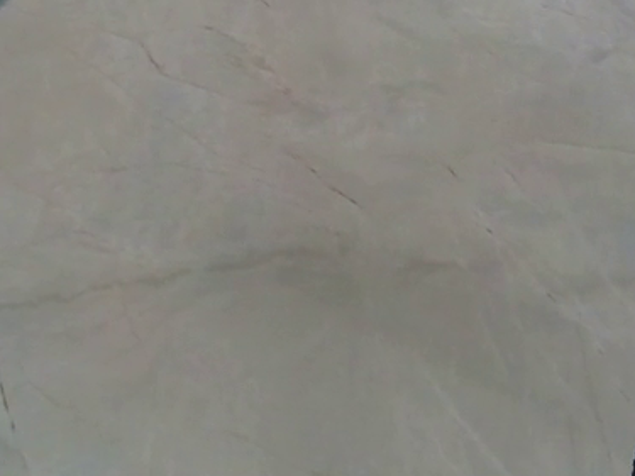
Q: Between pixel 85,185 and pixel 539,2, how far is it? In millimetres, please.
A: about 213 millimetres
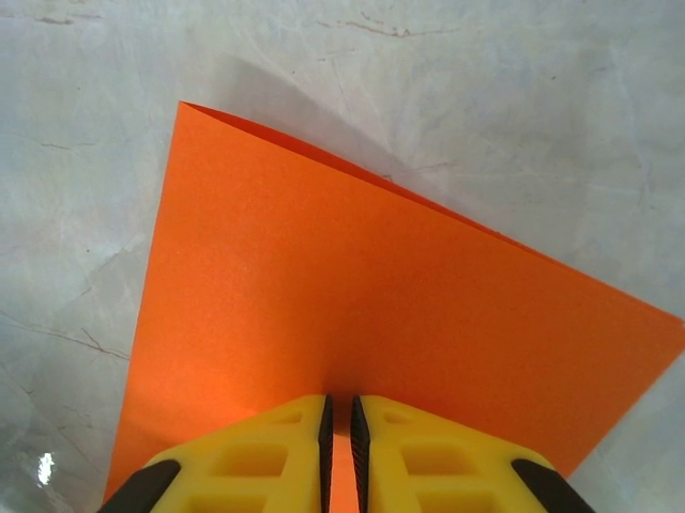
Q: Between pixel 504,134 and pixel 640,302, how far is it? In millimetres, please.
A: about 35 millimetres
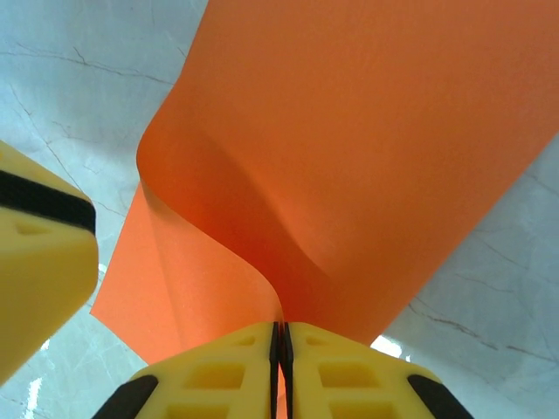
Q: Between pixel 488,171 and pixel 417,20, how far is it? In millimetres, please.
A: about 39 millimetres
